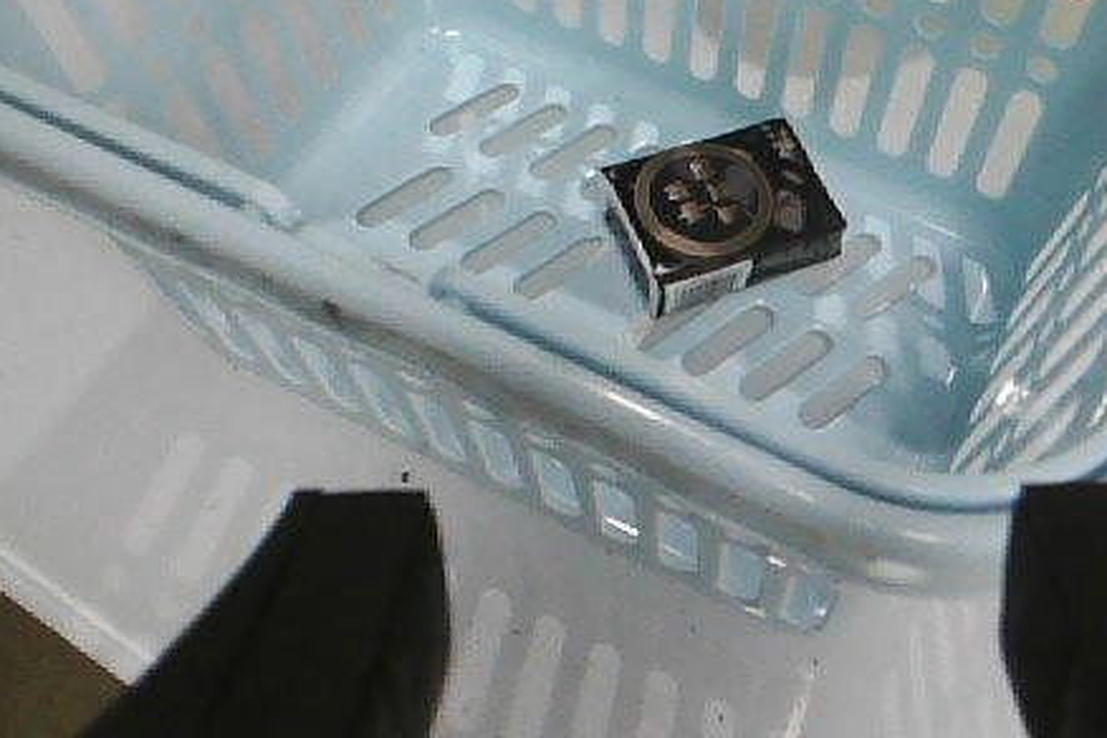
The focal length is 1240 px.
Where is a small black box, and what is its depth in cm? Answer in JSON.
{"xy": [724, 211], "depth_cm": 42.8}
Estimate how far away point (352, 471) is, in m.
0.407
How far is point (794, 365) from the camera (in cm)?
42.7
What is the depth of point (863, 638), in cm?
38.6
